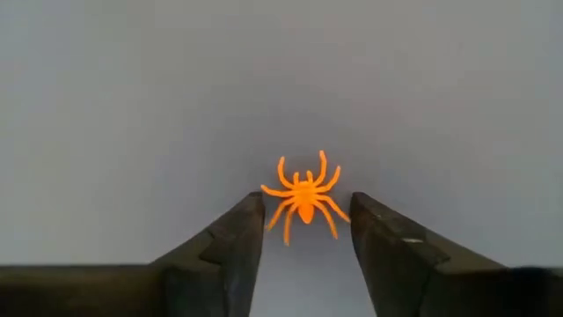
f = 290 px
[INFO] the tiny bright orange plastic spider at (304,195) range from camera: 4 inches
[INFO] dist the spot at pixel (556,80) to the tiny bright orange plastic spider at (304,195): 4 inches
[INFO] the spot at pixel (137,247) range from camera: 4 inches
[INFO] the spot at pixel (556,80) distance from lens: 4 inches
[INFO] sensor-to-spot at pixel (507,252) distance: 4 inches
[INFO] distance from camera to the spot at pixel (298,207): 4 inches
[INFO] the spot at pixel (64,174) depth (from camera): 4 inches
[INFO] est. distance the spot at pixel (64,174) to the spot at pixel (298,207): 3 inches
